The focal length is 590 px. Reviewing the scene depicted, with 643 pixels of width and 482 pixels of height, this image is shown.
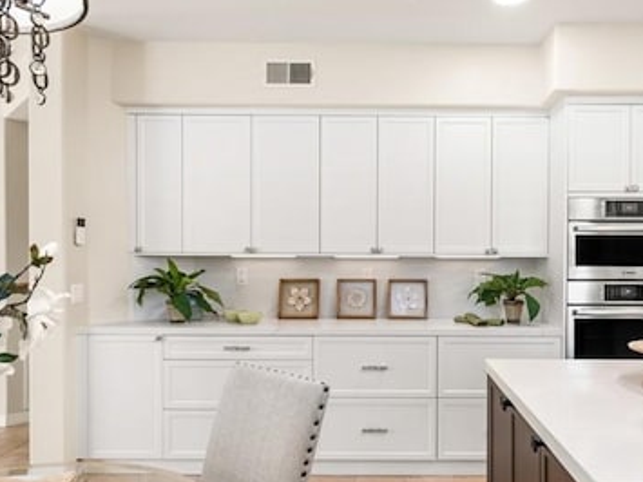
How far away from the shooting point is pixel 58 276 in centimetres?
382

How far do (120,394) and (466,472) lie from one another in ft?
7.43

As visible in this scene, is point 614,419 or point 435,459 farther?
point 435,459

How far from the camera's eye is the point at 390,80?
4.01m

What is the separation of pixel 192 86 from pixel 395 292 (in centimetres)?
200

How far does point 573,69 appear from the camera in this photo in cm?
347

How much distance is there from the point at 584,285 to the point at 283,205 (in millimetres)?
2061

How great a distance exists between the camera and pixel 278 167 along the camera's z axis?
163 inches

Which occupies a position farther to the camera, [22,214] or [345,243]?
[22,214]

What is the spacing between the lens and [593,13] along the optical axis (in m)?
3.33

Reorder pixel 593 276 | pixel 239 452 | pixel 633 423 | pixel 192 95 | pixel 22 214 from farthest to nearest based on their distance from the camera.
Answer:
pixel 22 214, pixel 192 95, pixel 593 276, pixel 239 452, pixel 633 423

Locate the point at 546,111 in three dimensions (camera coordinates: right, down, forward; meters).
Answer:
(1.56, -0.89, 3.95)

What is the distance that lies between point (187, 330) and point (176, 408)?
0.50 meters

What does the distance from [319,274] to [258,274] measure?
0.46 m

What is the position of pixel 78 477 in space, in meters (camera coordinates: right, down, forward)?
(-0.80, 0.79, 2.05)

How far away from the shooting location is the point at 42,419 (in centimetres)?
379

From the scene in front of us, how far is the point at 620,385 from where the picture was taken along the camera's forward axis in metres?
1.91

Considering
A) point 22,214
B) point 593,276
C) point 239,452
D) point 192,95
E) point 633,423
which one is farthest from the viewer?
point 22,214

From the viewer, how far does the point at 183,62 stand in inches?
164

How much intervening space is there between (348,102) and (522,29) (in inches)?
47.7

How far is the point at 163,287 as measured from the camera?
4096 millimetres

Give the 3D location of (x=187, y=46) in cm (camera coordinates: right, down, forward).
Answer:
(-88, -131, 418)
